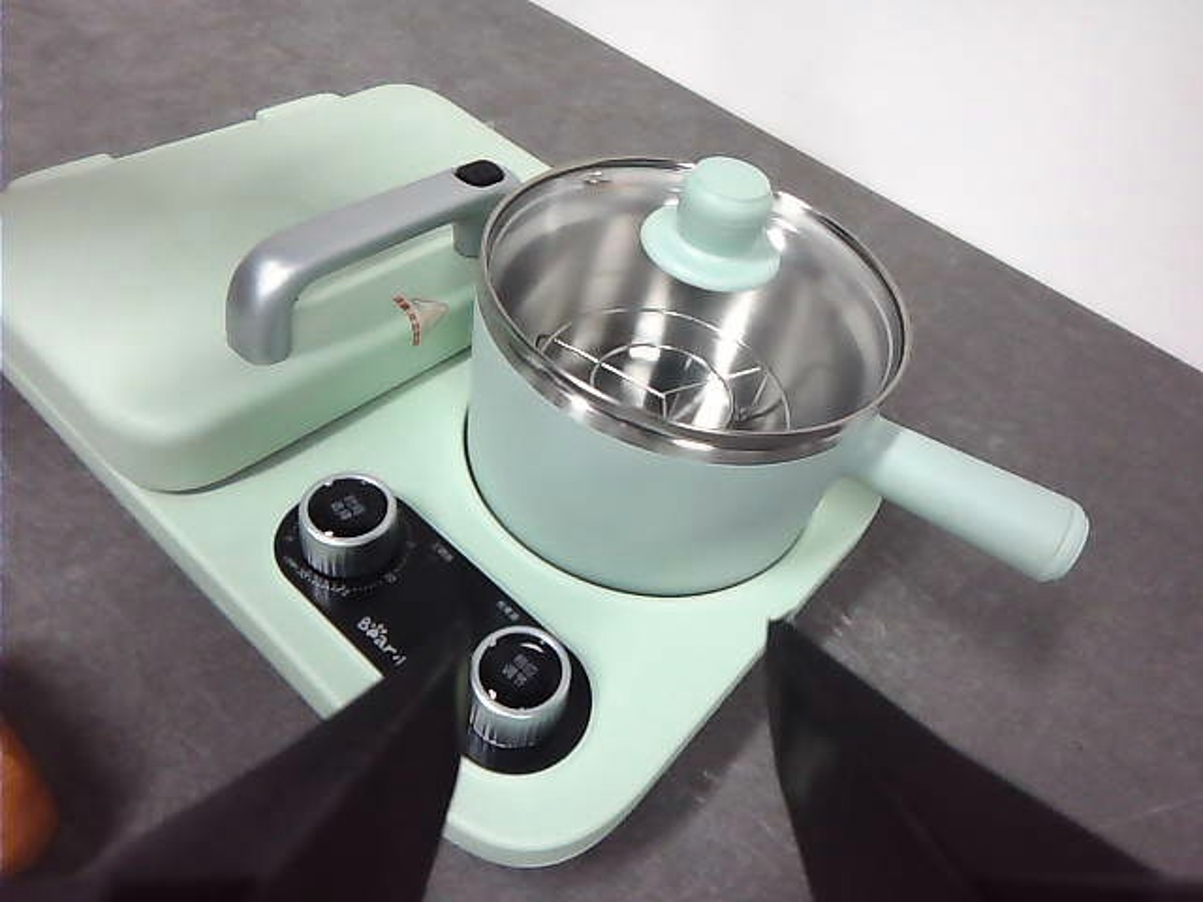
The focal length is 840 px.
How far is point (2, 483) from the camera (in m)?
0.359
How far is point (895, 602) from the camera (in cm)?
40.9
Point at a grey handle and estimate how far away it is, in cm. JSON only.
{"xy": [314, 248], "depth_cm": 30.6}
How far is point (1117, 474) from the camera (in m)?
0.504
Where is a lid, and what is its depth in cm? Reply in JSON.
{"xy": [683, 305], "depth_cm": 37.1}
